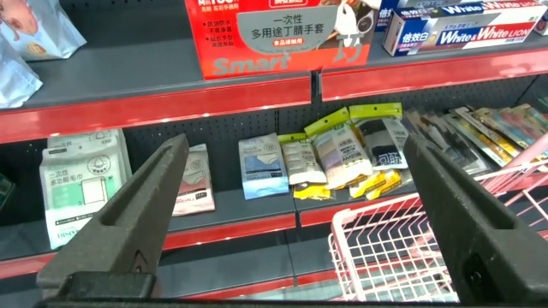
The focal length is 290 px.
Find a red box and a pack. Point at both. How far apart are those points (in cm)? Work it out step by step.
Red box: at (261, 37), depth ≈ 34.6 cm
Pack: at (265, 182), depth ≈ 72.4 cm
Gap in the image plane ≈ 21.6 cm
Depth gap = 72.4 - 34.6 = 37.8 cm
Straight-line distance = sqrt(gap in the image plane^2 + depth gap^2) = sqrt(21.6^2 + 37.8^2) = 43.5 cm
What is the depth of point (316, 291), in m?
1.044
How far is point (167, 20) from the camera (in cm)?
52.3
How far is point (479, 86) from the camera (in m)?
0.894
